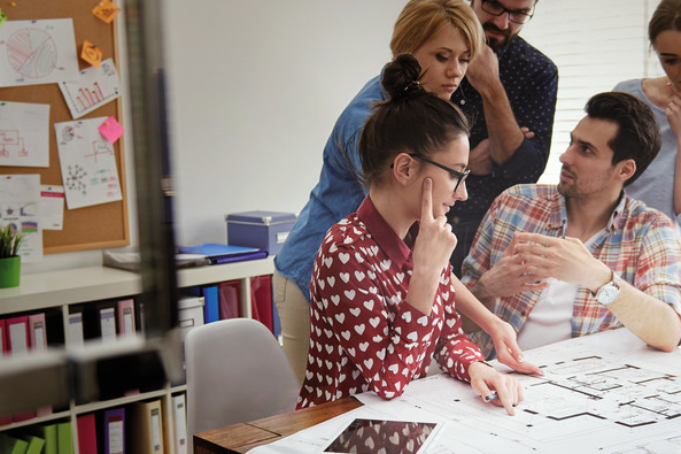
Using depth, how far is the tablet computer seen at (380, 441) from point (511, 184)? [cm] Answer in a sentence. Going straight from the tablet computer seen at (380, 441) to point (511, 184) covers 99cm.
Report the point-to-point distance between point (536, 227) and point (556, 137). [cm] Answer in a sentence. The segment joining point (536, 227) and point (556, 137) has a length of 23cm.
Which is closest to the camera between the tablet computer and point (511, 184)? Answer in a sentence. Of the tablet computer and point (511, 184), the shallower in depth is the tablet computer.
What's the depth of point (413, 297) in this frame? [cm] Answer in a sentence. Point (413, 297) lies at roughly 252cm from the camera.
What's the range from the camera to point (556, 137)? [cm] Answer in a sentence. The distance between the lens and point (556, 137) is 297cm.
Say the depth of point (536, 227). [cm] Answer in a sentence. From where the picture was taken, point (536, 227) is about 291cm away.
